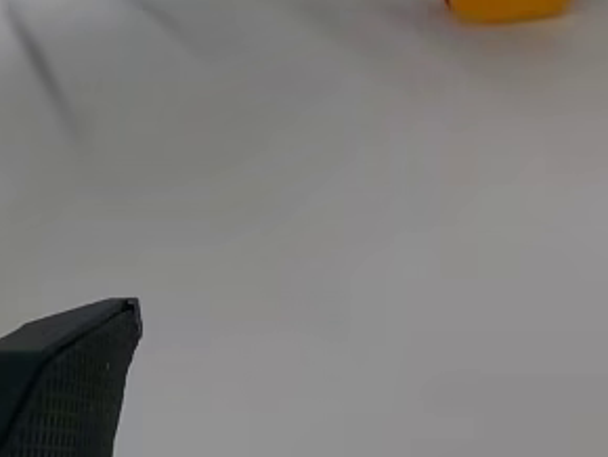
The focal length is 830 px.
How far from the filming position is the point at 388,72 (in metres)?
0.333

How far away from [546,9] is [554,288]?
173mm

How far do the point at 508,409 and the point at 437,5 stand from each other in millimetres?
221

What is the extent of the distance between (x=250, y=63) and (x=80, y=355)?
272 mm

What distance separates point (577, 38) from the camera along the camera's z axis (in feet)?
1.142

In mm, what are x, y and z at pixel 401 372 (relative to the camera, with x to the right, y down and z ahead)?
(26, 39, 222)

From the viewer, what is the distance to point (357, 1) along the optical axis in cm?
37.9

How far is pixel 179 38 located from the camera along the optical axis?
36.0cm

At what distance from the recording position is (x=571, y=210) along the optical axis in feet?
0.867

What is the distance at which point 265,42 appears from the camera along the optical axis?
0.354m

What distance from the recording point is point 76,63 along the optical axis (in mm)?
349

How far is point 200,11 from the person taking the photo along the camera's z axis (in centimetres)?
37.7

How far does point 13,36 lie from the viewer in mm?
370

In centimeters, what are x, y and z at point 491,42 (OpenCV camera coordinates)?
(8.0, -7.9, 34.9)

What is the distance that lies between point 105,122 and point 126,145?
0.71 inches

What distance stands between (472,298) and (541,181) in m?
0.061

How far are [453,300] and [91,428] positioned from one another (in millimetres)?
166

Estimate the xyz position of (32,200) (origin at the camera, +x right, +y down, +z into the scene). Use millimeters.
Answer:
(-92, -10, 284)
